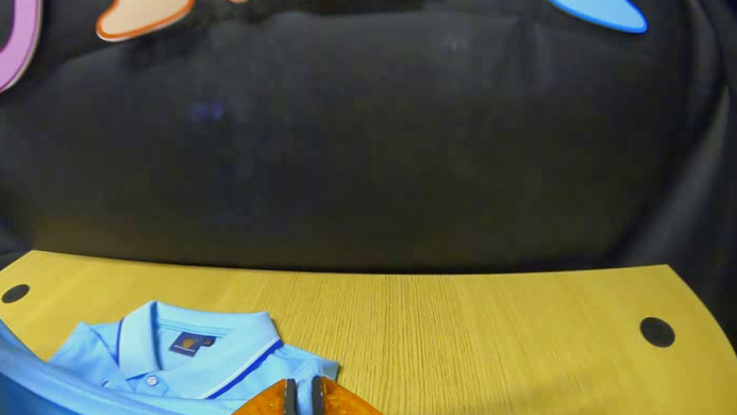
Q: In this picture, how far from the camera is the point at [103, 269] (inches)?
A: About 14.0 in.
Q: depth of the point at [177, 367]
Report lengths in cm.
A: About 21.9 cm.
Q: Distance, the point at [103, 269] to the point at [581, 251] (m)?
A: About 0.641 m.
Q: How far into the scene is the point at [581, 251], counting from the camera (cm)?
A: About 37.8 cm.
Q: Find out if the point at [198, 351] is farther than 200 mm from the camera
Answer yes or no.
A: Yes.
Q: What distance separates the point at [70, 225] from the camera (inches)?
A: About 13.6 in.
